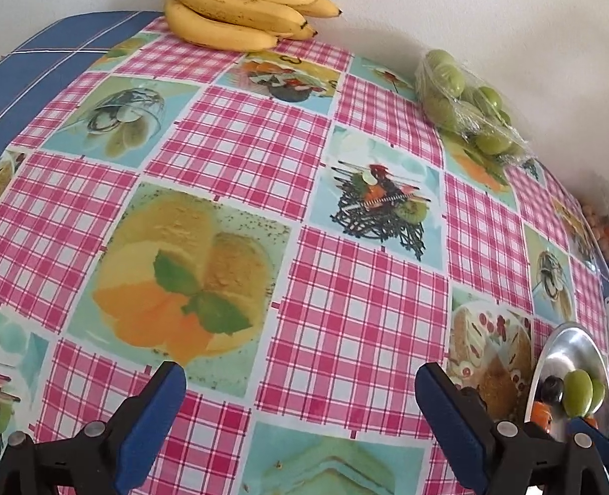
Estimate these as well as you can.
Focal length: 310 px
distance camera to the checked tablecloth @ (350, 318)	7.5 inches
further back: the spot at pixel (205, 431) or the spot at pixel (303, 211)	the spot at pixel (303, 211)
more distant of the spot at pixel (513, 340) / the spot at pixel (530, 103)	the spot at pixel (530, 103)
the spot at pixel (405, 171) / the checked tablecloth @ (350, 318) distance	6.2 inches
